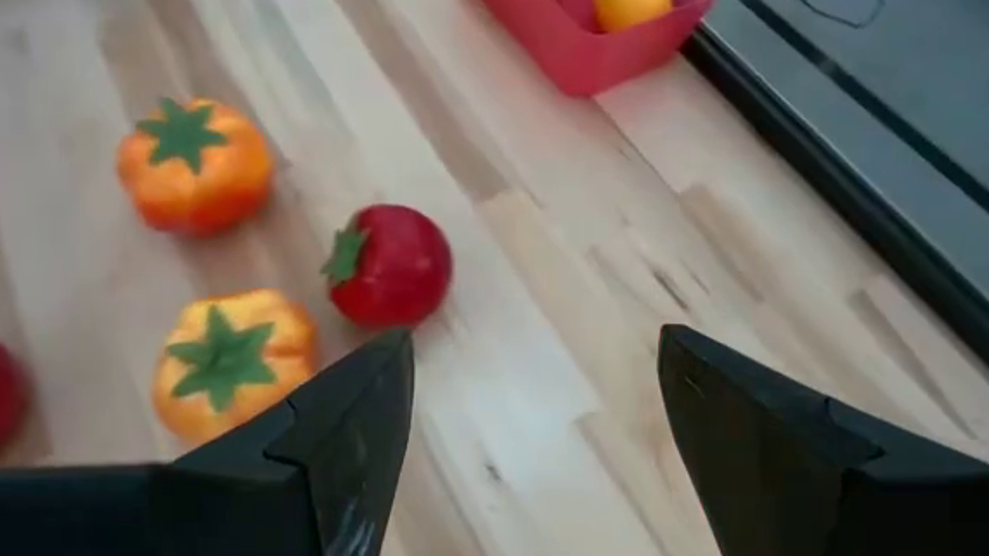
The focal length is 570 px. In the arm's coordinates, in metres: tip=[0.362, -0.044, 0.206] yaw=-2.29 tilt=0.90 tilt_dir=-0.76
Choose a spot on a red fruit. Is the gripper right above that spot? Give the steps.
Red fruit: at (387, 269)
Where the gripper would land: (486, 508)
Error right in the image ≈ -0.053 m
Error up in the image ≈ 0.102 m
Image right, in the arm's axes = (cos(yaw), sin(yaw)) = (cos(-2.29), sin(-2.29)) = (-0.659, -0.752)
Image up, in the arm's axes = (-sin(yaw), cos(yaw)) = (0.752, -0.659)
Move = error right × image right + error up × image up = -0.053 × (-0.659, -0.752) + 0.102 × (0.752, -0.659) = (0.112, -0.027) m
Target = tip + move = (0.362, -0.044) + (0.112, -0.027) = (0.474, -0.071) m
Distance to move = √(0.112² + (-0.027)²) = 0.115 m
Lined up (within 0.02 m)? 0.115 ≥ 0.02, so no
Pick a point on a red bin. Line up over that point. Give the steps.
Red bin: at (588, 59)
Where the gripper would land: (486, 508)
Error right in the image ≈ 0.067 m
Error up in the image ≈ 0.280 m
Image right, in the arm's axes = (cos(yaw), sin(yaw)) = (cos(-2.29), sin(-2.29)) = (-0.659, -0.752)
Image up, in the arm's axes = (-sin(yaw), cos(yaw)) = (0.752, -0.659)
Move = error right × image right + error up × image up = 0.067 × (-0.659, -0.752) + 0.280 × (0.752, -0.659) = (0.166, -0.235) m
Target = tip + move = (0.362, -0.044) + (0.166, -0.235) = (0.528, -0.279) m
Distance to move = √(0.166² + (-0.235)²) = 0.288 m
Already lined up (within 0.02 m)? 0.288 ≥ 0.02, so no
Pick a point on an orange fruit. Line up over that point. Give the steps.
Orange fruit: at (634, 0)
Where the gripper would land: (486, 508)
Error right in the image ≈ 0.105 m
Error up in the image ≈ 0.337 m
Image right, in the arm's axes = (cos(yaw), sin(yaw)) = (cos(-2.29), sin(-2.29)) = (-0.659, -0.752)
Image up, in the arm's axes = (-sin(yaw), cos(yaw)) = (0.752, -0.659)
Move = error right × image right + error up × image up = 0.105 × (-0.659, -0.752) + 0.337 × (0.752, -0.659) = (0.184, -0.301) m
Target = tip + move = (0.362, -0.044) + (0.184, -0.301) = (0.546, -0.345) m
Distance to move = √(0.184² + (-0.301)²) = 0.353 m
Already lined up (within 0.02 m)? 0.353 ≥ 0.02, so no
